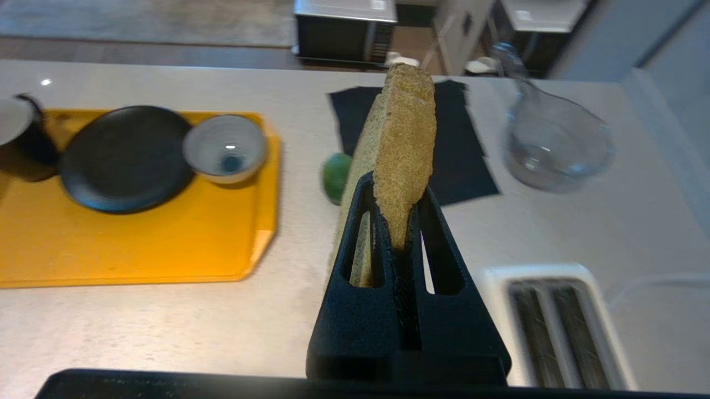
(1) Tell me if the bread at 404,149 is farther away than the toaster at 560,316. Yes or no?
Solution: no
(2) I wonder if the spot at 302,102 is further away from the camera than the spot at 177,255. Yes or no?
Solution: yes
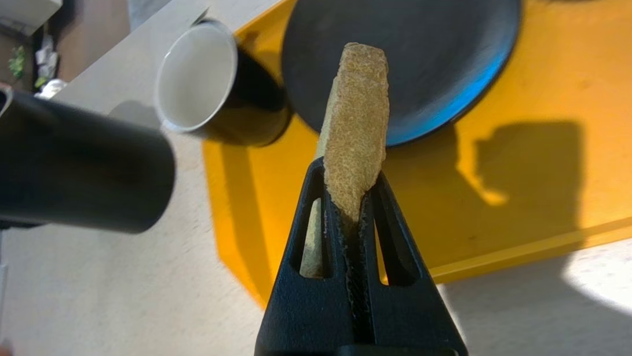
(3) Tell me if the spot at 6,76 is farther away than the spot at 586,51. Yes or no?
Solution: yes
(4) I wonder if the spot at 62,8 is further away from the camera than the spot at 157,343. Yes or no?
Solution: yes
